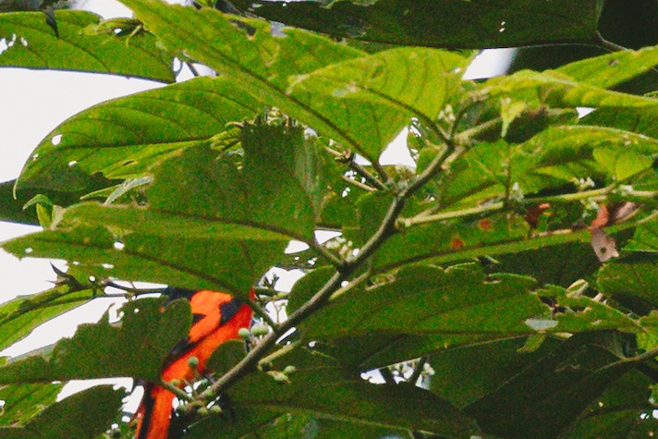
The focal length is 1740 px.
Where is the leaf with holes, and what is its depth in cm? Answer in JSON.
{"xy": [458, 8], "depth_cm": 108.7}
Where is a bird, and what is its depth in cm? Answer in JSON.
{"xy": [187, 363], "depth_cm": 114.9}
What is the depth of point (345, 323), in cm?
100.2
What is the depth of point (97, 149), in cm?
121.4
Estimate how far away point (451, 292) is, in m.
0.994
